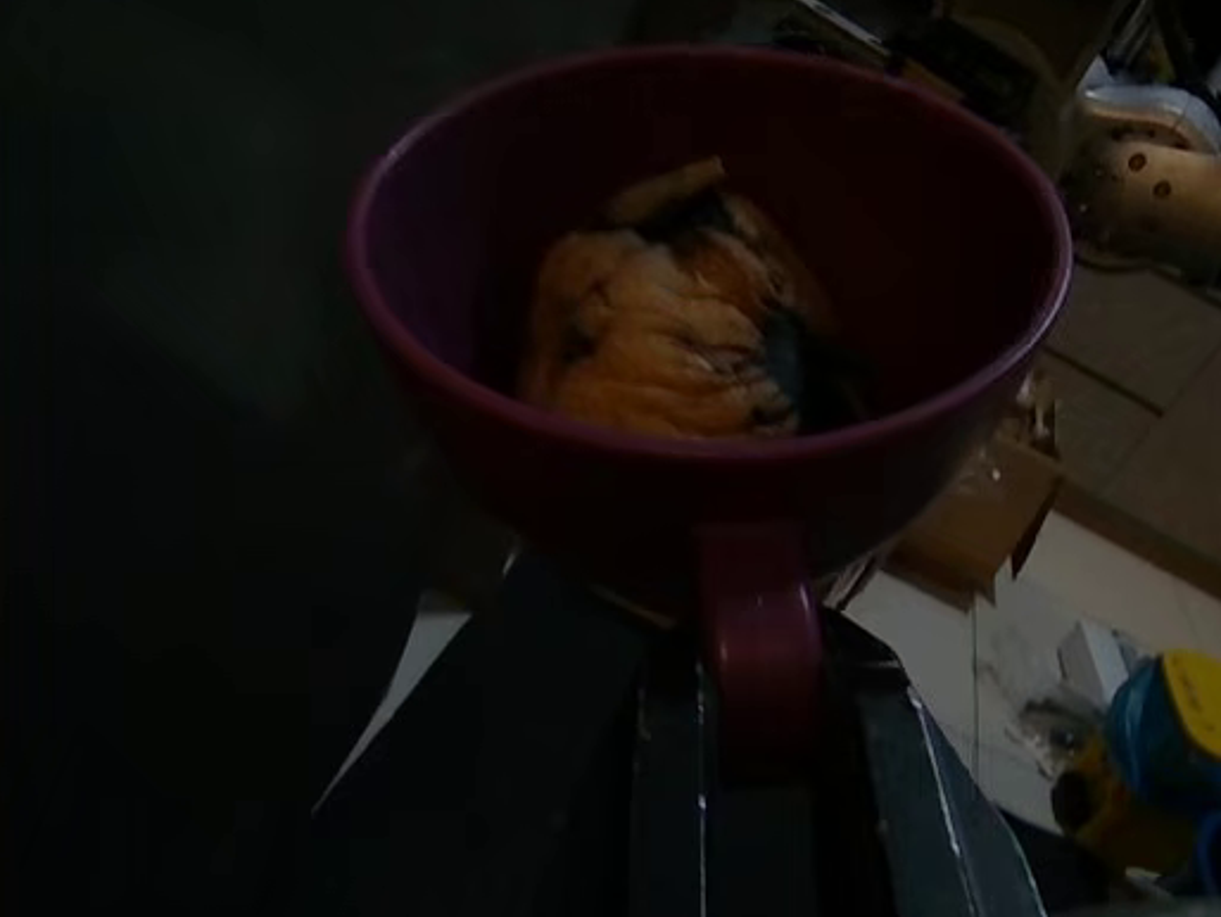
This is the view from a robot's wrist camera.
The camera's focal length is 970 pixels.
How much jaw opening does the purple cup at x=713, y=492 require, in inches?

3.2 inches

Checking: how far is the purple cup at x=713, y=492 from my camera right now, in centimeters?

10.2 centimeters

